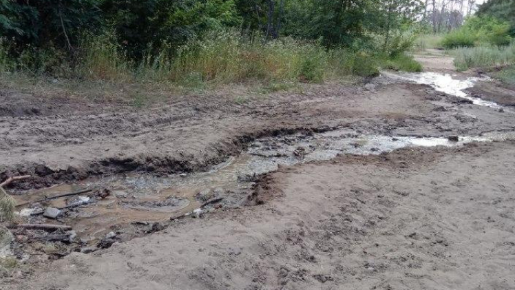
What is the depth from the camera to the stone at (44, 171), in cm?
569.5
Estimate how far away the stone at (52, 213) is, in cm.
490.2
